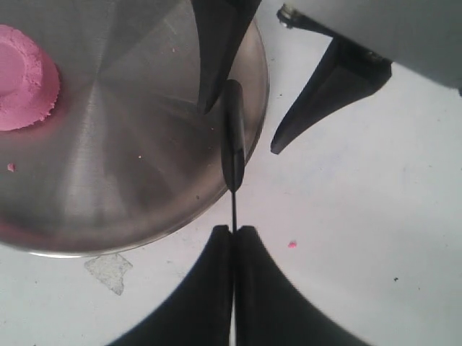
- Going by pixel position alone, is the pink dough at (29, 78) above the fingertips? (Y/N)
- Y.
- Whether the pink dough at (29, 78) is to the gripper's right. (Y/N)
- N.
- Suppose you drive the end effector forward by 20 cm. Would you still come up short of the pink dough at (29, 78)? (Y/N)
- N.
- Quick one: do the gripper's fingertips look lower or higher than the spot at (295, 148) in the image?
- Lower.
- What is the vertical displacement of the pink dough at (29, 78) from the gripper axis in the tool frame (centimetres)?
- Up: 3.8 cm.
